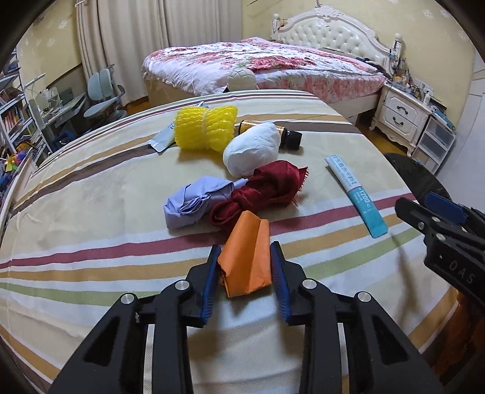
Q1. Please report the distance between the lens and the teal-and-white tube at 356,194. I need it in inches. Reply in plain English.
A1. The distance between the lens and the teal-and-white tube at 356,194 is 5.8 in.

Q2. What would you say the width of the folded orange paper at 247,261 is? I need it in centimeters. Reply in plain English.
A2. The breadth of the folded orange paper at 247,261 is about 3.1 cm.

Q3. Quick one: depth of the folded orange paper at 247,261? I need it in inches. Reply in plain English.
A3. From where the picture was taken, the folded orange paper at 247,261 is about 4.1 in away.

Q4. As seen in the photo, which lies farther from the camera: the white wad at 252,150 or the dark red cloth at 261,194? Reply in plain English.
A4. Between the white wad at 252,150 and the dark red cloth at 261,194, the object deeper in the scene is the white wad.

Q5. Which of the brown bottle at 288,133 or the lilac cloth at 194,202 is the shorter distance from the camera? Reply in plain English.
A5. Between the brown bottle at 288,133 and the lilac cloth at 194,202, the one that comes first in depth is the lilac cloth.

